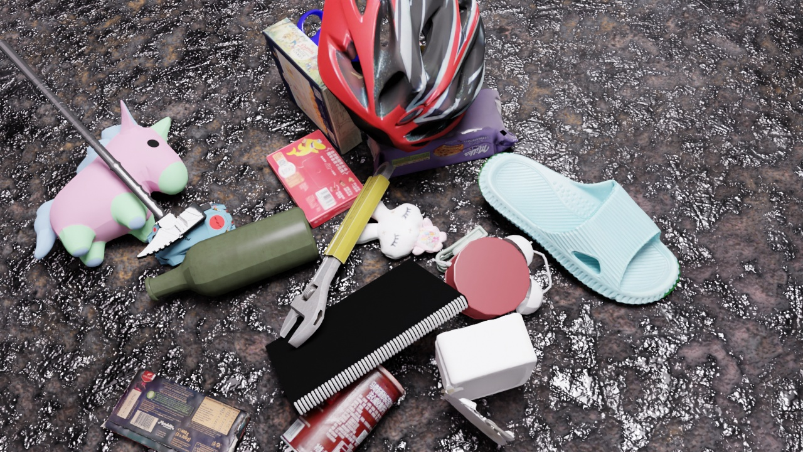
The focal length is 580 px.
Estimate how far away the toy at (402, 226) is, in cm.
74.3
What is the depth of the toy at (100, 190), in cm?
76.6
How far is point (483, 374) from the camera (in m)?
0.546
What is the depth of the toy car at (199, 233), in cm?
74.8
